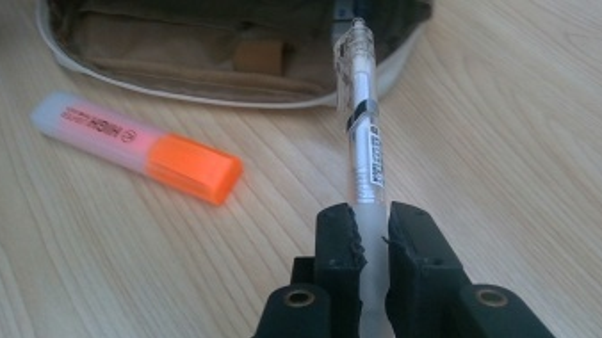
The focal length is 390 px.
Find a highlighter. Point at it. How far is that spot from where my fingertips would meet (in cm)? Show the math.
Where the fingertips would meet: pixel (366, 235), depth ~ 11.2 cm
Highlighter: pixel (157, 153), depth ~ 18.1 cm
Forward = object depth - fingertip depth = 18.1 - 11.2 = 6.9 cm
Right of the fingertips ~ -9.2 cm
Down from the fingertips ~ -3.4 cm
Total distance = sqrt(forward**2 + right**2 + down**2) = sqrt(6.9**2 + (-9.2)**2 + (-3.4)**2) = 12.0 cm
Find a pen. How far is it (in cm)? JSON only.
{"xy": [353, 48], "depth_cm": 13.6}
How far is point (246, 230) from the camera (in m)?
0.176
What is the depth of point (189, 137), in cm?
20.1
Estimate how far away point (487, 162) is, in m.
0.179
